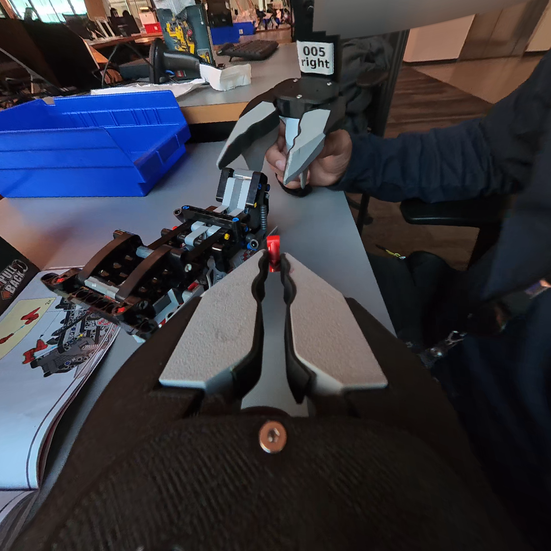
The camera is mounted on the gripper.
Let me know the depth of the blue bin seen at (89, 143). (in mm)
305
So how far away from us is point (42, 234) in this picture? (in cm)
31.9
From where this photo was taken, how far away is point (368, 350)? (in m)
0.073
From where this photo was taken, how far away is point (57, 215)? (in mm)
352
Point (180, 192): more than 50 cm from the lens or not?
No.
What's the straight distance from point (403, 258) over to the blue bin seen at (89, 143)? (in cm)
48.2
